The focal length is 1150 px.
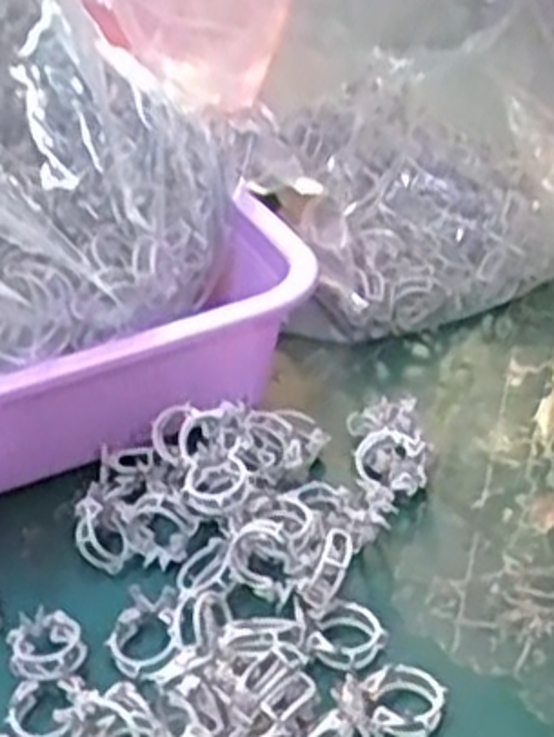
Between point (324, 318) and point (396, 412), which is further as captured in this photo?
point (324, 318)

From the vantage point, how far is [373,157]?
0.595 m

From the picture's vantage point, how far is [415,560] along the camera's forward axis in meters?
0.433

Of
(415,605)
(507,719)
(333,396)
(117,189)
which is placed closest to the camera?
(507,719)

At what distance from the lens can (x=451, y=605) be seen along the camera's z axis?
0.414 metres

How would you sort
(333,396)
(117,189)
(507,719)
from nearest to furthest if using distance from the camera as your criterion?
(507,719) → (117,189) → (333,396)

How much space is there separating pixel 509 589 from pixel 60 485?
190 mm

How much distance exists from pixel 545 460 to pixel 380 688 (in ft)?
0.452

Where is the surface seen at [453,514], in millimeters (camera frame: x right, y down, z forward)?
(70, 58, 454)

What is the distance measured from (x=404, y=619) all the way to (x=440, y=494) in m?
0.072

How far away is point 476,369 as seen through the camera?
529mm

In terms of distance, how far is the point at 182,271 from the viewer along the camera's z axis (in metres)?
0.481

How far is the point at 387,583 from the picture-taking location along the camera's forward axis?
425mm

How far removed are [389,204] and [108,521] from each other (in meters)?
0.192

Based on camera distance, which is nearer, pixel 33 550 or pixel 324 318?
pixel 33 550

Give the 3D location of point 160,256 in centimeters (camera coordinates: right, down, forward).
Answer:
(-4.6, -4.4, 46.6)

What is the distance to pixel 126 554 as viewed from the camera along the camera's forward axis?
0.439 m

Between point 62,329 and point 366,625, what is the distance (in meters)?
0.162

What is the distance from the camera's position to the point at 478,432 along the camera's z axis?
1.624 ft

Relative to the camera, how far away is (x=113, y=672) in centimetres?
40.4

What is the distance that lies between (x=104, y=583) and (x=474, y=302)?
239mm

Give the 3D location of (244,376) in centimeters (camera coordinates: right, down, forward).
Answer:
(-1.4, 0.4, 48.9)

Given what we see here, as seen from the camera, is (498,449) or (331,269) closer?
(498,449)
